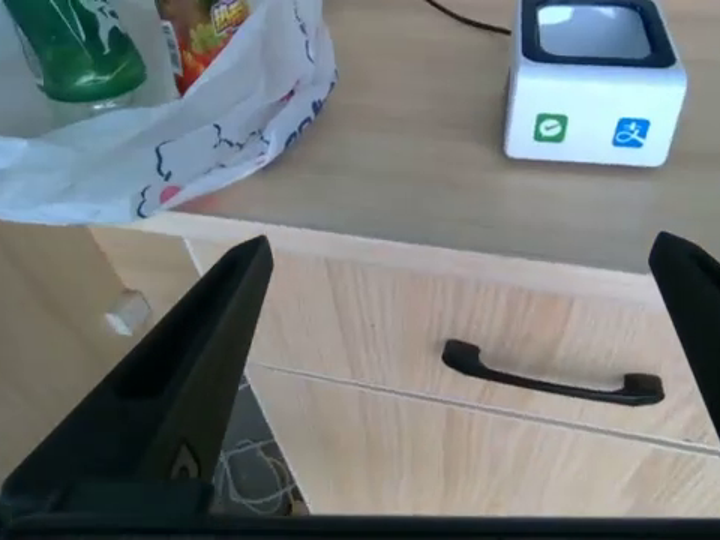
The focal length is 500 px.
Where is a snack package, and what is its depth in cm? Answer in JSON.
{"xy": [201, 23], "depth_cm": 28.8}
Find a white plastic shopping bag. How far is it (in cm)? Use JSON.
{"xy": [105, 170], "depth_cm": 20.3}
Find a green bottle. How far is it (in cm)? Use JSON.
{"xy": [86, 60], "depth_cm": 31.2}
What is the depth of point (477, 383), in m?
0.335
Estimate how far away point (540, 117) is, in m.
0.280
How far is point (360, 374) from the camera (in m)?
0.355
